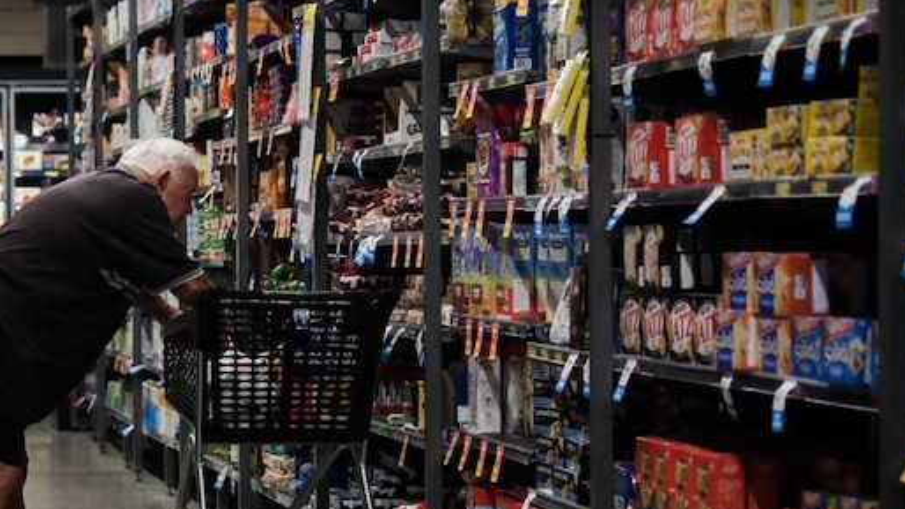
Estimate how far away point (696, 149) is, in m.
4.29
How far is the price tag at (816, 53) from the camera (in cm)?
375.6
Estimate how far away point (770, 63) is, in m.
3.90
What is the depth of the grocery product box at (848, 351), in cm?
372.5
